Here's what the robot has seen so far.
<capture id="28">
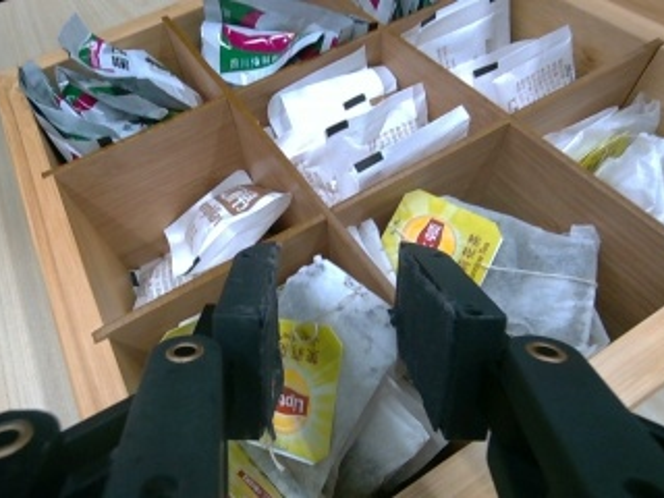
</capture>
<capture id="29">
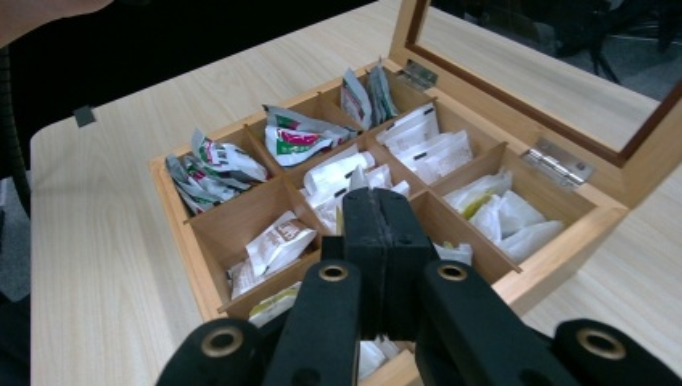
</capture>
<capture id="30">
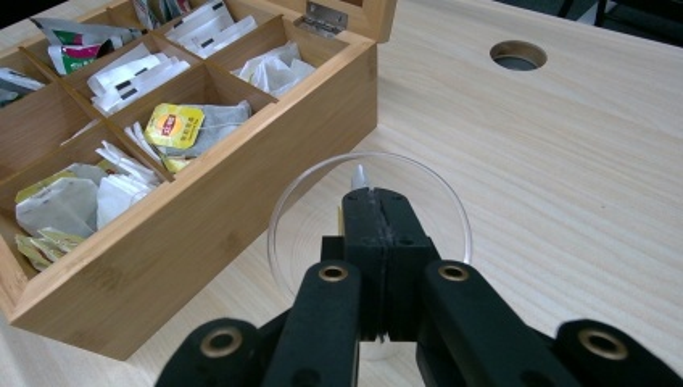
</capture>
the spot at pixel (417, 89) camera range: 0.309 m
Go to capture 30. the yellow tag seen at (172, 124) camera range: 0.211 m
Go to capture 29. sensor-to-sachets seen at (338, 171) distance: 0.253 m
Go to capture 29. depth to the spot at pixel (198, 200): 0.242 m
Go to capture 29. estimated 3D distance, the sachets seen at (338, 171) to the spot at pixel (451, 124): 0.098 m
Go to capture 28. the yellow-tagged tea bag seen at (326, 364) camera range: 0.109 m
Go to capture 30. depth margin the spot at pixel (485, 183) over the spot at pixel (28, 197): 0.064 m
